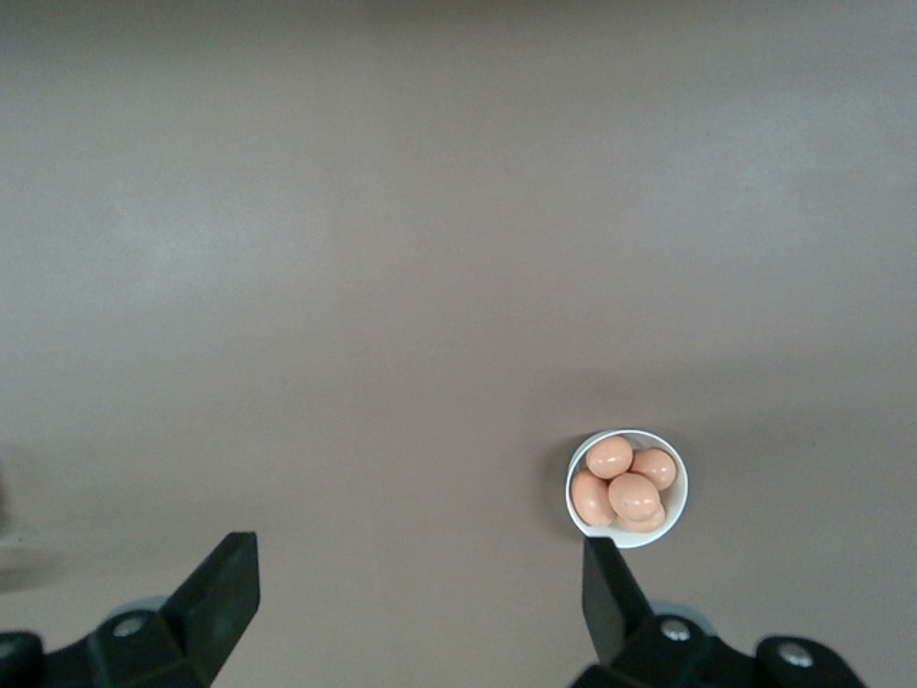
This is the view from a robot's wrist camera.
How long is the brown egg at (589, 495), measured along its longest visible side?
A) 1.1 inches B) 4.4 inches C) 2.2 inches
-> C
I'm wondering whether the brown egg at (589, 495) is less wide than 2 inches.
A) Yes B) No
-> A
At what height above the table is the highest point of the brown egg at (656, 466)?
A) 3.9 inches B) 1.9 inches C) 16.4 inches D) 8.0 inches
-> B
